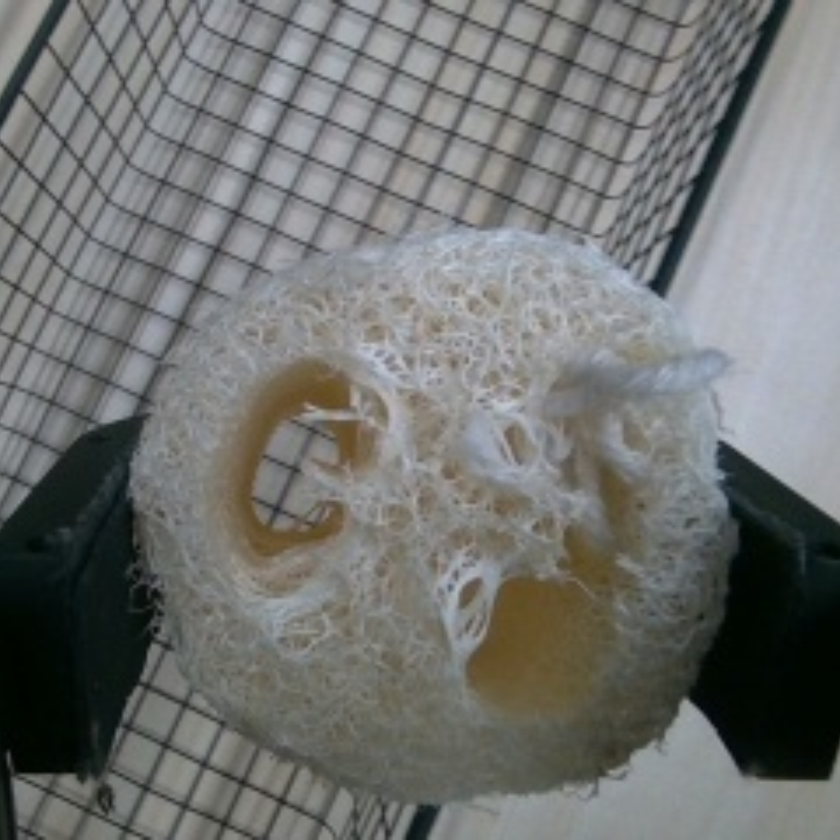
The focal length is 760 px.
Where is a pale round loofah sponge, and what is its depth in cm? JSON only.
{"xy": [446, 638], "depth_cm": 7.2}
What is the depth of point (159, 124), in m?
0.24
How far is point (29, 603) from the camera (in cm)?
6.7
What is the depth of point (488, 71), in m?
0.24
